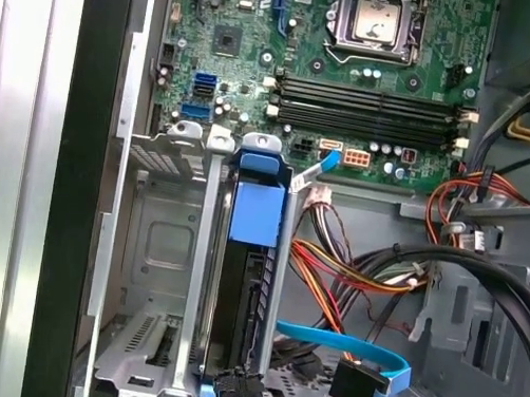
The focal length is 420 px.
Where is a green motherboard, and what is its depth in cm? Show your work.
Pixel: (239, 30)
Edges: (166, 30), (478, 89)
Size in the image = sqrt((478 - 166)^2 + (89 - 30)^2) = 318 px
Physical size: about 24.5 cm
Depth = focal length * physical size / size in the image = 420 * 24.5 / 318 = 32.4 cm
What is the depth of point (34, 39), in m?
0.343
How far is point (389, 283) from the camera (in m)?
0.287
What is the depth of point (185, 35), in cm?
32.1
